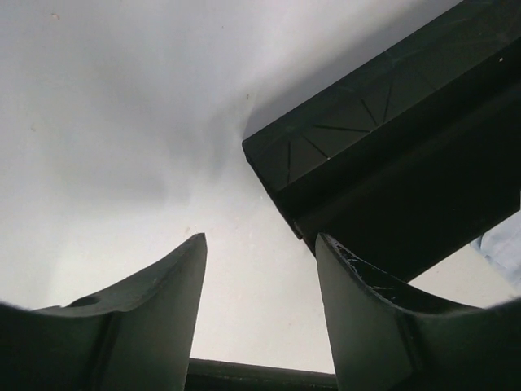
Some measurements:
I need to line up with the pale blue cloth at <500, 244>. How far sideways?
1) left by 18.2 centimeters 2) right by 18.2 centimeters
2)
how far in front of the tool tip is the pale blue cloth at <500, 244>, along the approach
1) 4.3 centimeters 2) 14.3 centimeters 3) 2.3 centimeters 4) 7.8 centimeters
1)
